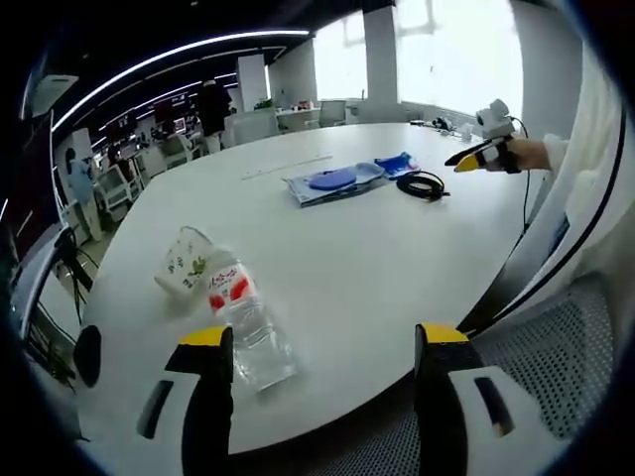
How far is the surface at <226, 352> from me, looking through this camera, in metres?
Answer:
0.081 m, roughly.
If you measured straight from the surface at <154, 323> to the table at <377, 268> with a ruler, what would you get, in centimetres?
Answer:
The distance is about 30.7 cm.
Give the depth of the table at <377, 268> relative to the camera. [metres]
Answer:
It's roughly 0.256 m from the lens.
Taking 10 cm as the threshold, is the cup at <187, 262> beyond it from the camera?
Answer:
Yes.
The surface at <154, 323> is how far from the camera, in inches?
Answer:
7.4 in.
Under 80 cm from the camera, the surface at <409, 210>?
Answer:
Yes.
